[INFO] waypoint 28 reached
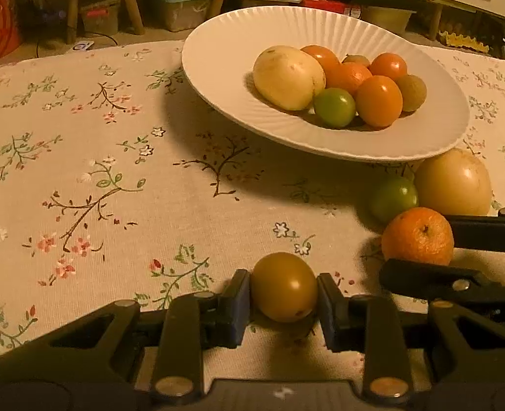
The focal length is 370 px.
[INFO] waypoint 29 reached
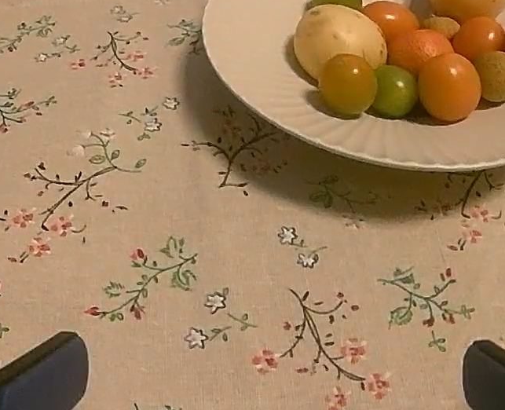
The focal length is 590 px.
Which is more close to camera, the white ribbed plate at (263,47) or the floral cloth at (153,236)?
The floral cloth, by the look of it.

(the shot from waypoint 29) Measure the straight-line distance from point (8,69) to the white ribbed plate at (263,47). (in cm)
About 16.0 cm.

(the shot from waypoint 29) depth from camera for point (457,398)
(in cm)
About 21.1 cm from the camera.

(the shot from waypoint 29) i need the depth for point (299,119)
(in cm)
The depth is 26.0 cm.

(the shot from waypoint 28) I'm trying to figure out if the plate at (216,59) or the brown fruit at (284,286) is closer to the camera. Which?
The brown fruit is closest.

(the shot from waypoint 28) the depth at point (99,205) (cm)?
Roughly 18.5 cm.

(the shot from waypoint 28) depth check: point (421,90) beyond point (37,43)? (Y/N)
N

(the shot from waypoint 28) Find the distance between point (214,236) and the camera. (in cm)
Its depth is about 18.2 cm.

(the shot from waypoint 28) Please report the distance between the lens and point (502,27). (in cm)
Somewhere near 116.6 cm.

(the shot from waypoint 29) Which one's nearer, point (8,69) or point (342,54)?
point (342,54)

